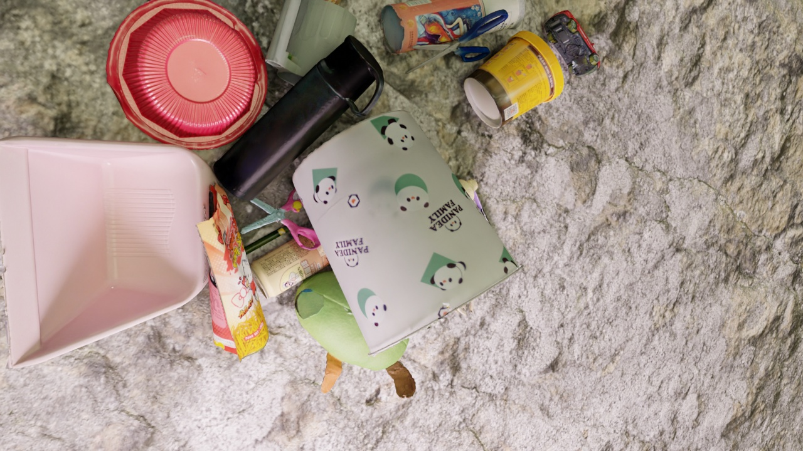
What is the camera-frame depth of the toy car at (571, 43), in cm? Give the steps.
Edges: (553, 16), (590, 73)
Real span across the line of sight ≈ 11.6 cm
Apparent span = √((590 - 553)² + (73 - 16)²) = 68 px
Focal length ≈ 580 px
Depth = focal length · real span / apparent span = 580 · 11.6 / 68 = 98.9 cm
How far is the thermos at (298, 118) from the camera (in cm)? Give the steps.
Edges: (226, 190), (375, 59)
Real span across the line of sight ≈ 24.6 cm
Apparent span = √((375 - 226)² + (190 - 59)²) = 198 px
Depth = focal length · real span / apparent span = 580 · 24.6 / 198 = 72.1 cm
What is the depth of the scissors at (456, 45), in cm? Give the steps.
Edges: (406, 72), (506, 11)
Real span across the line of sight ≈ 17.4 cm
Apparent span = √((506 - 406)² + (72 - 11)²) = 117 px
Depth = focal length · real span / apparent span = 580 · 17.4 / 117 = 86.3 cm
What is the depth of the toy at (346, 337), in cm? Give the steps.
Edges: (303, 281), (411, 396)
Real span across the line of sight ≈ 23.5 cm
Apparent span = √((411 - 303)² + (396 - 281)²) = 158 px
Depth = focal length · real span / apparent span = 580 · 23.5 / 158 = 86.3 cm
